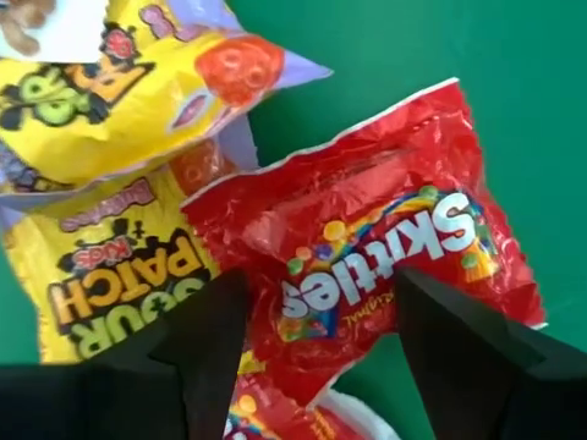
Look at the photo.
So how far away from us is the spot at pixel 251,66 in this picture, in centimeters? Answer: 8.0 centimetres
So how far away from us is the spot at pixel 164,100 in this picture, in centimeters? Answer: 7.9 centimetres
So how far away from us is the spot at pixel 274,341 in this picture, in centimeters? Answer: 10.7 centimetres
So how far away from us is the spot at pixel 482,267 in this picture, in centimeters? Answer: 10.1 centimetres
